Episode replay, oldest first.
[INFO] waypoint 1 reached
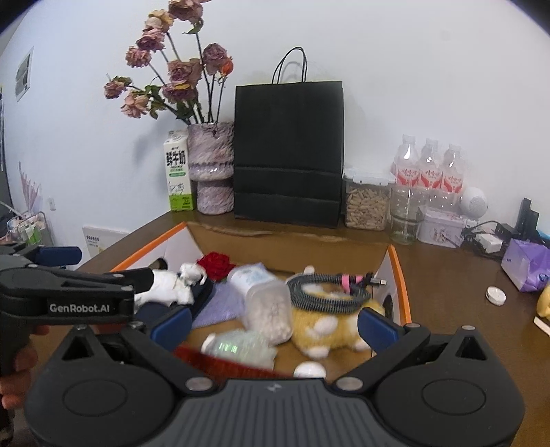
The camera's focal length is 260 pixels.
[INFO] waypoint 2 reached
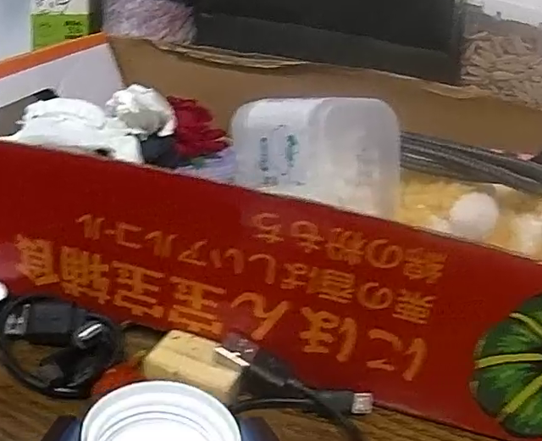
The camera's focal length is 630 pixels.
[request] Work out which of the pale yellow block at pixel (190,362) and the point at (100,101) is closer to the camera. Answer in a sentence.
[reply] It's the pale yellow block at pixel (190,362).
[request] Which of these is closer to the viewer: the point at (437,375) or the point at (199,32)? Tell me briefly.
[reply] the point at (437,375)
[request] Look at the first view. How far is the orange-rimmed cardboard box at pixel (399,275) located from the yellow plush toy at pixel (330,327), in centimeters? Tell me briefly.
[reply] Just about 10.3 centimeters.
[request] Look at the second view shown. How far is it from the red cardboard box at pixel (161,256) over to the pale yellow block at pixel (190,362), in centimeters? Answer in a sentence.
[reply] It's about 3.8 centimeters.
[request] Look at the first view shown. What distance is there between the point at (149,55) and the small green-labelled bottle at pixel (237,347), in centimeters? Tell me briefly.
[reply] Estimated: 69.2 centimeters.
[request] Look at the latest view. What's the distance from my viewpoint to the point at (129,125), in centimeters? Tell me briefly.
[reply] 31.9 centimeters from the camera.
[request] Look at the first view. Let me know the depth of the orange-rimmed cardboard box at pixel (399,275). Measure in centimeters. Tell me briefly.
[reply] Estimated at 26.2 centimeters.
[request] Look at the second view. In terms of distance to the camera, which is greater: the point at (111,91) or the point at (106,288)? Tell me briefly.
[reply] Looks like the point at (111,91).
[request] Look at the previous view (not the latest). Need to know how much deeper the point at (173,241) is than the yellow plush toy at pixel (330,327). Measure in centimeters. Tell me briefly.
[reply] Looks like 15.5 centimeters.
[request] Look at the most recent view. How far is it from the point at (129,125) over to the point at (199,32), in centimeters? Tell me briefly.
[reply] Straight line: 36.1 centimeters.
